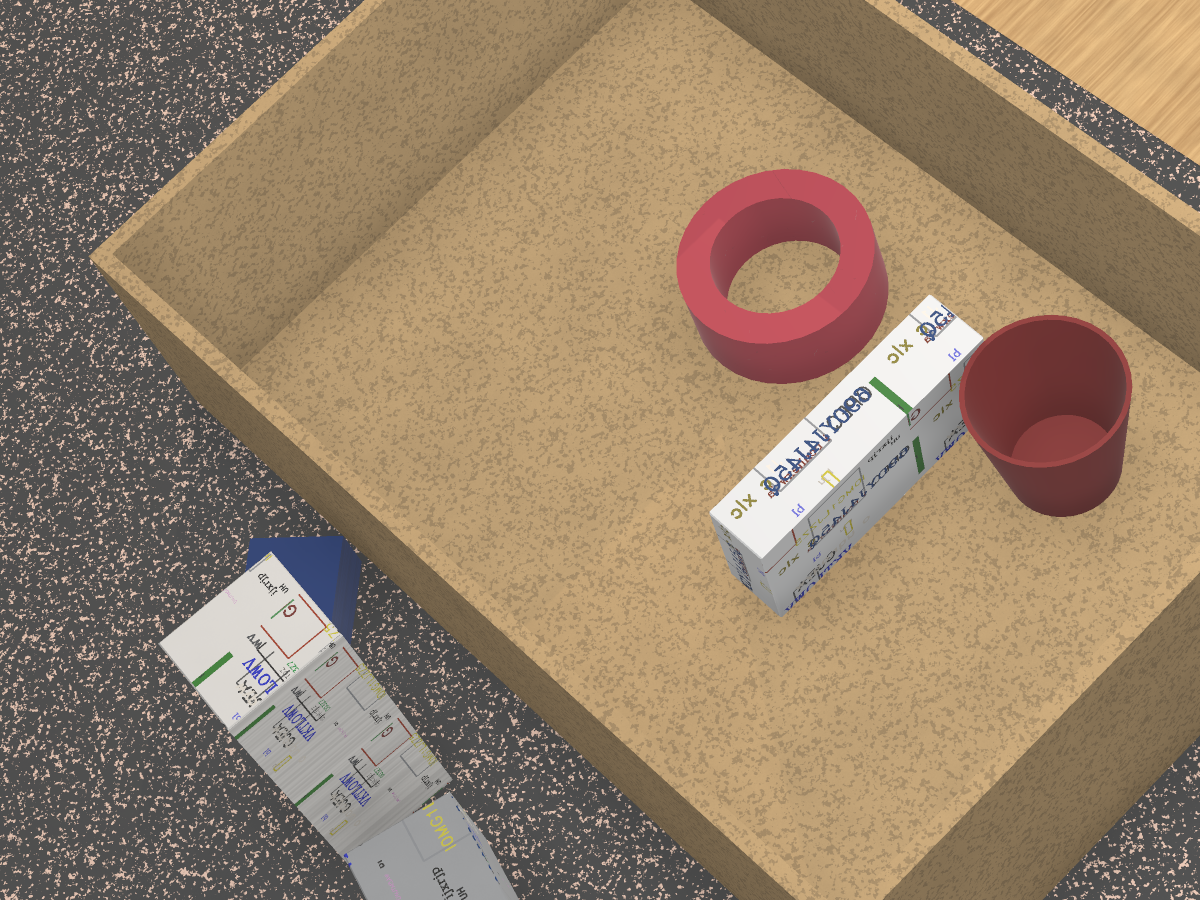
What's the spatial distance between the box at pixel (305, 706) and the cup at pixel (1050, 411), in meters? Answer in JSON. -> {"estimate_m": 0.45}
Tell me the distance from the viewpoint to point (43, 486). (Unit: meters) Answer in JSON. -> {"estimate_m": 1.94}
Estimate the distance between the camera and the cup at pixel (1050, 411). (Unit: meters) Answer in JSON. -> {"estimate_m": 1.79}
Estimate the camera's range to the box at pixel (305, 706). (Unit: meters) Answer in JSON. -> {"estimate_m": 1.64}
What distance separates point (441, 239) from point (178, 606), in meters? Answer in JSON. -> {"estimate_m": 0.28}
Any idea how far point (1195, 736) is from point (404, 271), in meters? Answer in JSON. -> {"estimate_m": 0.57}
